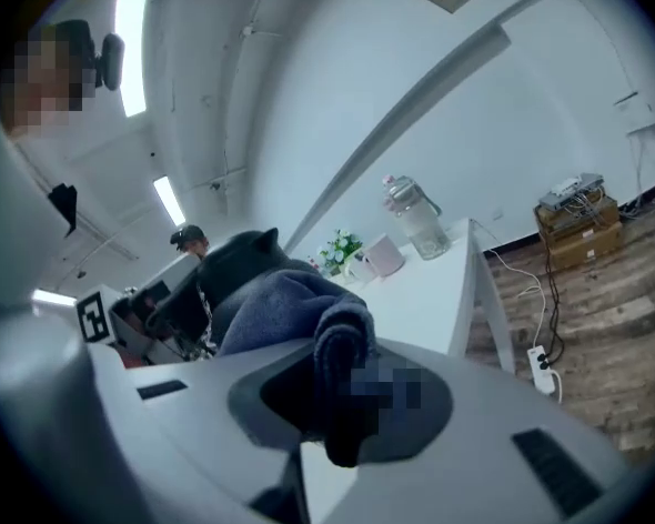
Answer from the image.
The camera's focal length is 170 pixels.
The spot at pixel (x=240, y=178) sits 10 feet from the camera.
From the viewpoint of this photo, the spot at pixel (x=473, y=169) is 3 feet away.
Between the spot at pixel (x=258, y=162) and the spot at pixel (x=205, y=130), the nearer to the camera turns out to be the spot at pixel (x=205, y=130).
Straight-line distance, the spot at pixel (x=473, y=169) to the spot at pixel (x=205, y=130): 11 feet.
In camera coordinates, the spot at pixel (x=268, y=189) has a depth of 9 feet.
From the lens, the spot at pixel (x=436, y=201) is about 4 feet away.
